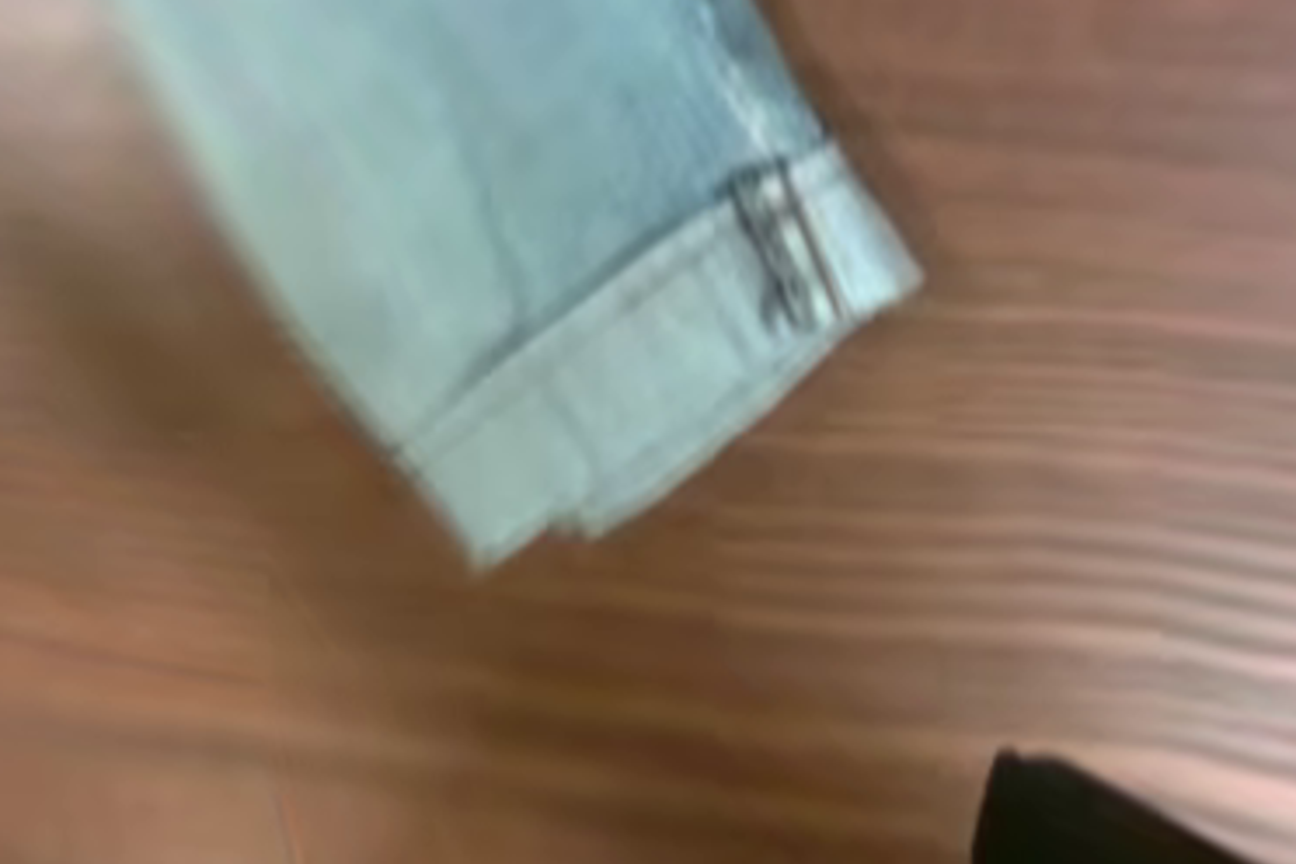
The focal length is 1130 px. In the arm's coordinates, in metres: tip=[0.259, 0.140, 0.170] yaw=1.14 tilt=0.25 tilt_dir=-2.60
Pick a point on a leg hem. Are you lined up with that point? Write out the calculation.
Leg hem: pixel (632, 409)
Spot straight below the gripper: (649, 317)
Offset right in the picture ≈ -0.003 m
Offset up in the picture ≈ -0.022 m
Picture right, in the arm's axes = (cos(yaw), sin(yaw)) = (cos(1.14), sin(1.14)) = (0.418, 0.909)
Picture up, in the arm's axes = (-sin(yaw), cos(yaw)) = (-0.909, 0.418)
Move = offset right × picture right + offset up × picture up = -0.003 × (0.418, 0.909) + (-0.022) × (-0.909, 0.418) = (0.019, -0.012) m
Goal = tip + move = (0.259, 0.140) + (0.019, -0.012) = (0.278, 0.128) m
Distance to move = √(0.019² + (-0.012)²) = 0.022 m
Lined up (within 0.02 m)? 0.022 ≥ 0.02, so no
